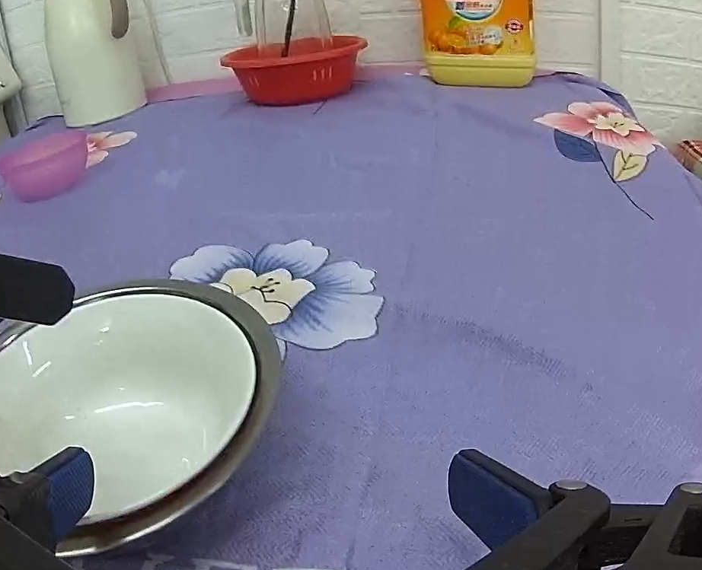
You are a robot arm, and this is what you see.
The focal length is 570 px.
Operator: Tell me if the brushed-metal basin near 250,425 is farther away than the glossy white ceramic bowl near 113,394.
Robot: no
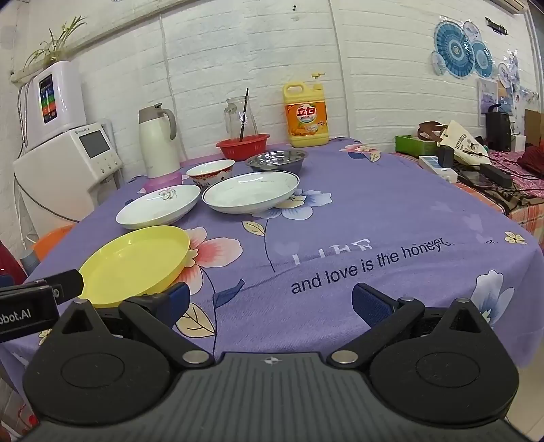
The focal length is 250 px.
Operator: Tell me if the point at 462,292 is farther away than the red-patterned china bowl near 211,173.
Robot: no
